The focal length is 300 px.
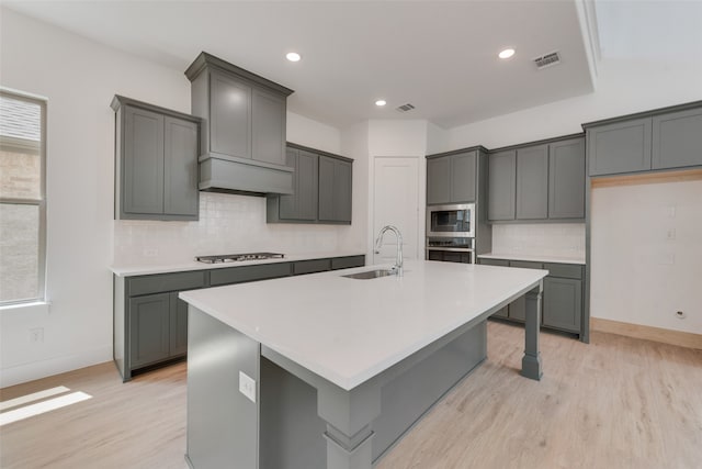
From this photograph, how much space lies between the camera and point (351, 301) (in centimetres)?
146

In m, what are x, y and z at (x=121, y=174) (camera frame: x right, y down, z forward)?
(-2.01, -0.53, 2.64)

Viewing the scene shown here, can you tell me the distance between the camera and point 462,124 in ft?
16.2

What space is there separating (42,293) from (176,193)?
134 centimetres

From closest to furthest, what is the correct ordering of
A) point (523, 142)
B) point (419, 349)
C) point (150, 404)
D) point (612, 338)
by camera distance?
1. point (419, 349)
2. point (150, 404)
3. point (612, 338)
4. point (523, 142)

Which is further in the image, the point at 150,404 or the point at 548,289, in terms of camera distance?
the point at 548,289

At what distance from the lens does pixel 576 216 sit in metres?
3.63

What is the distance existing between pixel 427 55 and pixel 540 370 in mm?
3044

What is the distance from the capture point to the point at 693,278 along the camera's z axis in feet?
10.4

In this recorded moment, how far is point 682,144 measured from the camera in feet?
9.43

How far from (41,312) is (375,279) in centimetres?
279

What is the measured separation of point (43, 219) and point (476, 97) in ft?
15.5

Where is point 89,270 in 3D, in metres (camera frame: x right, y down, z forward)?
(-2.37, 0.33, 2.73)

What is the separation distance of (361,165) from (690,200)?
385cm

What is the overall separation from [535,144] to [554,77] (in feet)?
2.63

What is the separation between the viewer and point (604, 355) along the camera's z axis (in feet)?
9.89

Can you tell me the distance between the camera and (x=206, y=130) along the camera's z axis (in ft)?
9.96

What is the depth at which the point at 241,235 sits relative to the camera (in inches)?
150

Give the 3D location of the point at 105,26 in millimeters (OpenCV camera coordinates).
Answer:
(-2070, -1751, 2545)

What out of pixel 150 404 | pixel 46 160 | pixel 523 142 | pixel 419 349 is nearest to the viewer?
pixel 419 349

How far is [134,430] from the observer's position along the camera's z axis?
1877 millimetres

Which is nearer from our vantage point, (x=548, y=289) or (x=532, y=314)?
(x=532, y=314)

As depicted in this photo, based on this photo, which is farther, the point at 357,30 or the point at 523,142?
the point at 523,142
